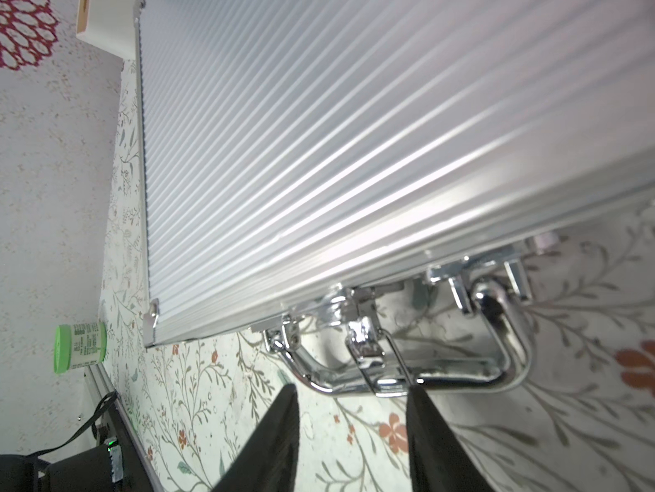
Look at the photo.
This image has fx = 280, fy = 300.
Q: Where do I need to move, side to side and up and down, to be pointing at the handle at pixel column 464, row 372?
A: 1.6 inches right and 0.1 inches up.
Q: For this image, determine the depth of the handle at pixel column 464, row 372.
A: Somewhere near 4.0 inches.
